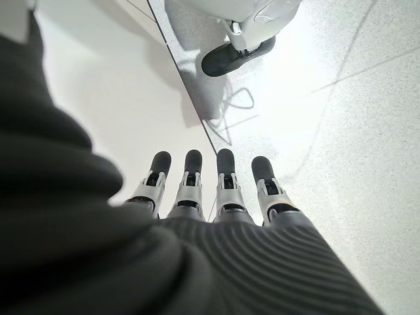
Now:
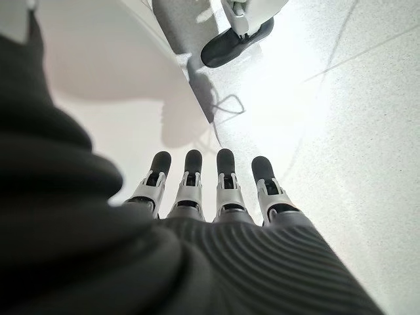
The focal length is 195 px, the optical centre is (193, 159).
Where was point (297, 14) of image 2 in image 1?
[298, 30]
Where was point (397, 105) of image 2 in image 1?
[393, 125]
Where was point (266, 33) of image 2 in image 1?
[268, 49]
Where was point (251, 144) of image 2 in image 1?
[247, 154]
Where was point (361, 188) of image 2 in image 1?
[353, 204]
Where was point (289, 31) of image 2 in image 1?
[289, 46]
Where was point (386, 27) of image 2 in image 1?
[386, 48]
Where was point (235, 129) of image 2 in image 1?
[233, 139]
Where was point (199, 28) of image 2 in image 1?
[202, 39]
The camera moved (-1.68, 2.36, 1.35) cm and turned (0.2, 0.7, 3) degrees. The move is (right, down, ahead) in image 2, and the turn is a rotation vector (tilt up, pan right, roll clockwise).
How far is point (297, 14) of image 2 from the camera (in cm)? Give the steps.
In image 1: (298, 30)
Lens distortion: small
Without the rotation = (298, 30) rotated by (-0.2, -0.7, -3) degrees = (288, 27)
Shift in y = 27 - 14 = 13 px
Pixels from centre = 27 - 159 = -132 px
Depth = (focal length × move down - pixels from centre × move ahead) / shift = (195 × 2.36 - (-132) × 1.35) / 13 = (460.2 - (-178.2)) / 13 = 638.4 / 13 = 49.1 cm
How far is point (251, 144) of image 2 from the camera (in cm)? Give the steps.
In image 1: (247, 154)
Lens distortion: small
Without the rotation = (247, 154) rotated by (-0.2, -0.7, -3) degrees = (244, 152)
Shift in y = 152 - 144 = 8 px, too small to triangulate
Depth by eye ≈ 59.6 cm
